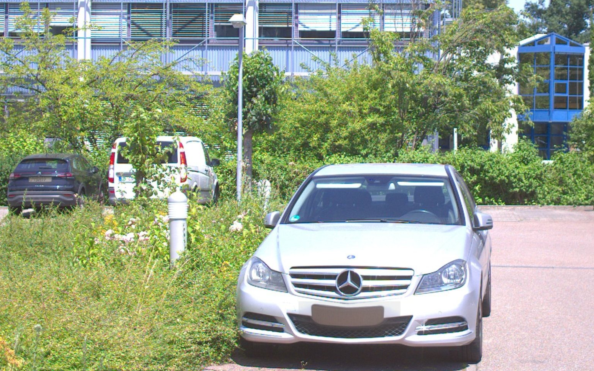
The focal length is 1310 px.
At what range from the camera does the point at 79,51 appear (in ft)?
124

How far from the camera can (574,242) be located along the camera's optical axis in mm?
23030

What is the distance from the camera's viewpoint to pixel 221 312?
981 centimetres

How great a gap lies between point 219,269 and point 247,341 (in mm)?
1581

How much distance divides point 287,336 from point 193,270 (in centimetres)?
186

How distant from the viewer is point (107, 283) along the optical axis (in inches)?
398

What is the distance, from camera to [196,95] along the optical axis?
40.3 m

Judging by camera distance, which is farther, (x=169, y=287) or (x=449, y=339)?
(x=169, y=287)

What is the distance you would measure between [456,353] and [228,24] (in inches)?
1489

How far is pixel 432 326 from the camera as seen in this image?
899 centimetres

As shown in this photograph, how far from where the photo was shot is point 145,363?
757cm

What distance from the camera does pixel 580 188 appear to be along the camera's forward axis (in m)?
33.6

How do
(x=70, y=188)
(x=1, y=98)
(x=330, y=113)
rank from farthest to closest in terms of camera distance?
1. (x=1, y=98)
2. (x=330, y=113)
3. (x=70, y=188)

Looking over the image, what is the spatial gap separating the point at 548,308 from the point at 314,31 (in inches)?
1352

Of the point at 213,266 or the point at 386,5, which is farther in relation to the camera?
the point at 386,5

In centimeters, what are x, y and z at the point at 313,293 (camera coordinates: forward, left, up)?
(915, -11, -75)

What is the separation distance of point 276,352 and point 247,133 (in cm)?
2196

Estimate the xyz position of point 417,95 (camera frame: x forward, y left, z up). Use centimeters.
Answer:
(3427, -315, 233)

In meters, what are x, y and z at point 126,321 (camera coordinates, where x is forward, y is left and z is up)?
(7.91, 1.03, -0.82)

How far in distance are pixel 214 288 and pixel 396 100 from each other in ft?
84.2

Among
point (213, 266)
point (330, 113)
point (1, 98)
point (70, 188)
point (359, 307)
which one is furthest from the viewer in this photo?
point (1, 98)

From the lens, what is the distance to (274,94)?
31316mm

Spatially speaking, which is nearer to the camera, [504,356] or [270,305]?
[270,305]
